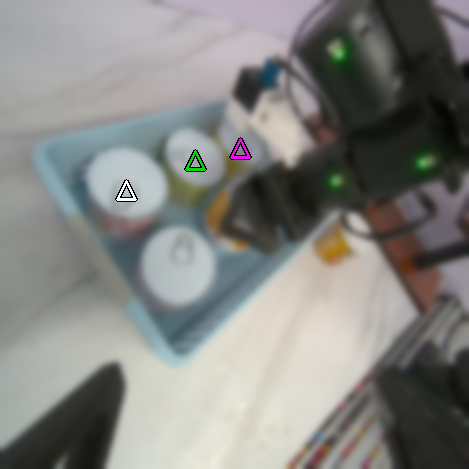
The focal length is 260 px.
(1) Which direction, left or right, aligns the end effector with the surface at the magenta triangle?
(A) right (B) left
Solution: B
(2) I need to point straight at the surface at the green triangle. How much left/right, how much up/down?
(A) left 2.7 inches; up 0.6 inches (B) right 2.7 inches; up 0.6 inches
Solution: A
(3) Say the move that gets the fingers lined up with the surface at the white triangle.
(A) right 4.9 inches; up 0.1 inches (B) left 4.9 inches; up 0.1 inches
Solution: B
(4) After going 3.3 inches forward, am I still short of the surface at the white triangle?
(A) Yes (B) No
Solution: A
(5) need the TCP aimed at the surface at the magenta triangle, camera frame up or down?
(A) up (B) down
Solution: A
